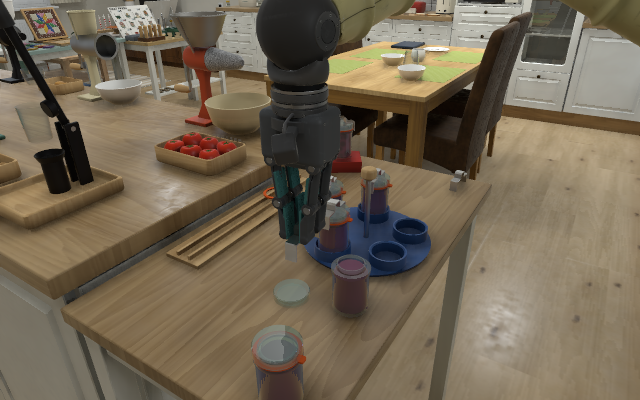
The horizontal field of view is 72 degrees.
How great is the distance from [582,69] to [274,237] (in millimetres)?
4004

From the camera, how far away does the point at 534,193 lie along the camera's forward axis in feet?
9.44

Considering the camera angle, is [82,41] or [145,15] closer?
[82,41]

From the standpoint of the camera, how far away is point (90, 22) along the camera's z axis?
1.49m

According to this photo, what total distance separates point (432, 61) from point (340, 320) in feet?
8.55

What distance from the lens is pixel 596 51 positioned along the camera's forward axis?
3742 mm

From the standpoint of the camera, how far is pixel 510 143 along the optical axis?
3.70 meters

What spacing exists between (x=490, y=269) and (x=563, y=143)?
6.921ft

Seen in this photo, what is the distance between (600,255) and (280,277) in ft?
6.96

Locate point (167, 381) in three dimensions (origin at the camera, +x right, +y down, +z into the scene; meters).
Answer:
(-0.194, 0.231, 0.566)

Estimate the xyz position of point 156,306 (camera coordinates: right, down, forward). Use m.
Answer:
(-0.251, 0.164, 0.681)

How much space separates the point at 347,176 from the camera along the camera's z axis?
43.49 inches

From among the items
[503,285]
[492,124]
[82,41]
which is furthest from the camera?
[492,124]

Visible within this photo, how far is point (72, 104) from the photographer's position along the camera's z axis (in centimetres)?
154.7

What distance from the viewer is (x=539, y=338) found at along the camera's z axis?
174.9cm

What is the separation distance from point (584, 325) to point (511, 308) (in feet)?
0.91

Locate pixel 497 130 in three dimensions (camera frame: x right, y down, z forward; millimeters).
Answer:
(1601, -627, 4004)

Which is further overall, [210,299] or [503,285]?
[503,285]

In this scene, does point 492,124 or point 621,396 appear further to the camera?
point 492,124

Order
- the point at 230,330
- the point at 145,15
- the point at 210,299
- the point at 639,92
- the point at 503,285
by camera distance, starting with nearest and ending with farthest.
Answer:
the point at 230,330, the point at 210,299, the point at 503,285, the point at 639,92, the point at 145,15

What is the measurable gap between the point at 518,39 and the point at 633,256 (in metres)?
1.50

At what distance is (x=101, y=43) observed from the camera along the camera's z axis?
155.9 cm

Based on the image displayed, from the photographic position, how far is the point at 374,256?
0.75 m
